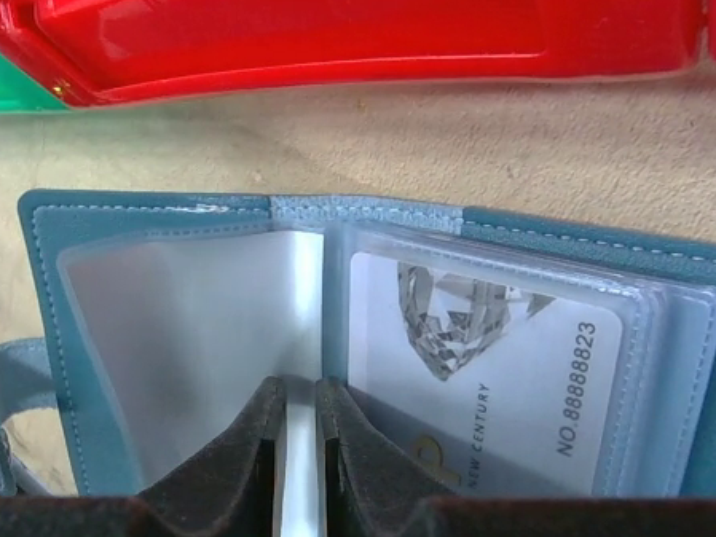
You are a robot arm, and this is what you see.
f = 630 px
Sweeping a sheet leftward across the whole view, which ends up covered first: the grey-white credit card at (483,368) or the wallet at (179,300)? Return JSON.
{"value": "the grey-white credit card"}
In a vertically flipped version of this photo, is the grey-white credit card at (483,368) on the left or right? Return JSON.
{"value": "right"}
